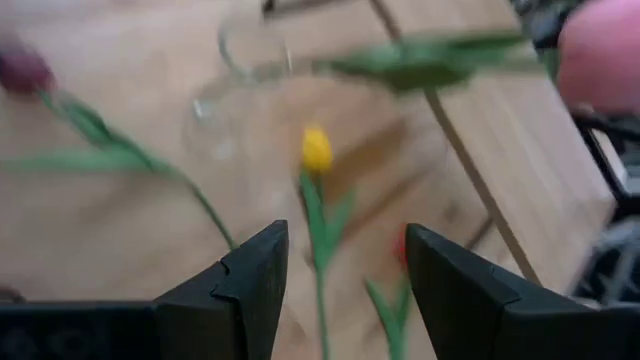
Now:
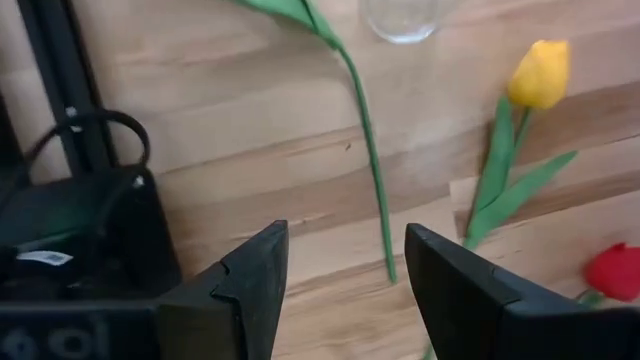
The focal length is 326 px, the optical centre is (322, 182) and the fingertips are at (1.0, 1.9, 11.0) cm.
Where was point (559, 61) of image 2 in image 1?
[321, 138]
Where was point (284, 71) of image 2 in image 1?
[136, 202]
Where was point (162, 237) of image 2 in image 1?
out of view
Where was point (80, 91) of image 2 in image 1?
out of view
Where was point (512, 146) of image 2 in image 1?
[318, 198]
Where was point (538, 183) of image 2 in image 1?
[345, 213]
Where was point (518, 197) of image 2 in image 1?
[335, 228]
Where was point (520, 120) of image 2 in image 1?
[316, 181]
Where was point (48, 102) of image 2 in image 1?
out of view
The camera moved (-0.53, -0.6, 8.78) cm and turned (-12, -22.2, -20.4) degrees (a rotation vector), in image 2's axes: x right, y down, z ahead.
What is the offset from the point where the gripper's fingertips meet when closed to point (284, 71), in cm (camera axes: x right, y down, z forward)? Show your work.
Match in image 1: (136, 202)
Lens distortion: small
Corrected for the turn = (136, 202) rotated by (12, 22.2, 20.4) degrees = (290, 97)
Shift in y = 97 − 71 = 26 px
Pixels from centre = 97 − 182 = -85 px
Depth = (focal length × move down − pixels from centre × move ahead) ÷ shift = (326 × (-0.6) − (-85) × 8.78) ÷ 26 = (-195.6 − (-746.3)) ÷ 26 = 550.7 ÷ 26 = 21.2 cm
Right of the camera = (x − centre x) × depth ÷ focal length = (284 − 322) × 21.2 ÷ 326 = -2.5 cm
Down from the camera = (y − centre y) × depth ÷ focal length = (71 − 182) × 21.2 ÷ 326 = -7.2 cm
Offset = (right, down, depth) − fingertips = (-2.5, -7.2, 21.2) − (1.0, 1.9, 11.0) = (-3.5, -9.1, 10.2) cm
Between the fingers? no
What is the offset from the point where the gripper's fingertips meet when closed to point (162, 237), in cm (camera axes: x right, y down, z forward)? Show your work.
Match in image 1: out of view, so can't triangulate
Depth by eye ≈ 19.5 cm
Right of the camera = (x − centre x) × depth ÷ focal length = (162 − 322) × 19.5 ÷ 326 = -9.6 cm
Down from the camera = (y − centre y) × depth ÷ focal length = (237 − 182) × 19.5 ÷ 326 = 3.3 cm
Offset = (right, down, depth) − fingertips = (-9.6, 3.3, 19.5) − (1.0, 1.9, 11.0) = (-10.6, 1.4, 8.5) cm
Between the fingers? no
